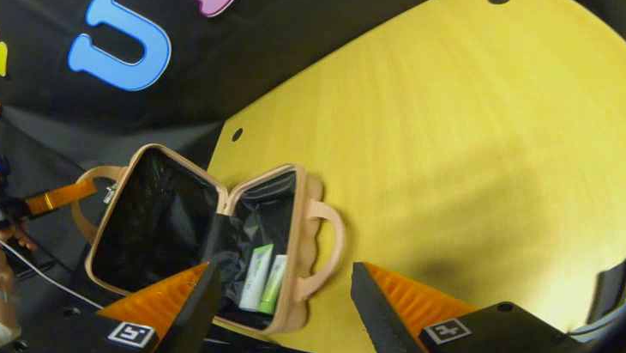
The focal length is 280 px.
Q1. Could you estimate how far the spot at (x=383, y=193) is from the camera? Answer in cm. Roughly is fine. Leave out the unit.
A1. 42

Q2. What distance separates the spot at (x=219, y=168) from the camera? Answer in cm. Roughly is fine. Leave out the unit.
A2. 82

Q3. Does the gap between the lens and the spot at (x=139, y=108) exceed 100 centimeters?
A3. No.

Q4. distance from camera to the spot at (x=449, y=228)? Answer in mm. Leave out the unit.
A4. 319

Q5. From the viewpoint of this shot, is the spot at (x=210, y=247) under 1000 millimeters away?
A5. Yes.

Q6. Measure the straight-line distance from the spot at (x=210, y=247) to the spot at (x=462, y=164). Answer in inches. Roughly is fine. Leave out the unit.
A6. 19

